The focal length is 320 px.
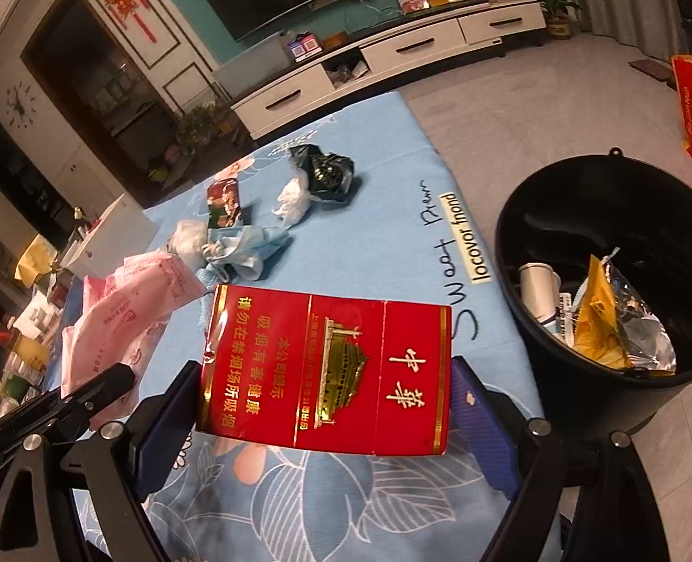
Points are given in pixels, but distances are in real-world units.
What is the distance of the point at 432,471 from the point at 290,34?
6.720 ft

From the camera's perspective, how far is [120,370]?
154 mm

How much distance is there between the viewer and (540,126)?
3.018 feet

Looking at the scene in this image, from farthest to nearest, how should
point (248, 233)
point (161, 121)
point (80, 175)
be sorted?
point (161, 121), point (80, 175), point (248, 233)

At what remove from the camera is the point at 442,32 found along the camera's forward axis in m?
1.34

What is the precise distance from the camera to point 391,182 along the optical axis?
13.06 inches

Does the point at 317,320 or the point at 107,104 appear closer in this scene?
the point at 317,320

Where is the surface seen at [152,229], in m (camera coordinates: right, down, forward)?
(-0.414, -0.110, 0.599)

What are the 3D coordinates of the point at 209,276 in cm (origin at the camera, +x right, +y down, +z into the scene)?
(-14.6, -0.4, 32.6)

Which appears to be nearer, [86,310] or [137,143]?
[86,310]

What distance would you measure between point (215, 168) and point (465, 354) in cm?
187.5

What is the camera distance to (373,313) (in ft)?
0.39

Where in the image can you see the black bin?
(616, 270)

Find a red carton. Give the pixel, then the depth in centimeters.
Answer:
(325,375), 11.0 centimeters

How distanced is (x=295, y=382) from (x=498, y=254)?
0.547ft

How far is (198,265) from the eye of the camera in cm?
38.0

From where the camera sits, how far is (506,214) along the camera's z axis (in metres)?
0.23

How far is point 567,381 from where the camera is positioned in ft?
0.51

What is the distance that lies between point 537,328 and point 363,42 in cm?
182.5
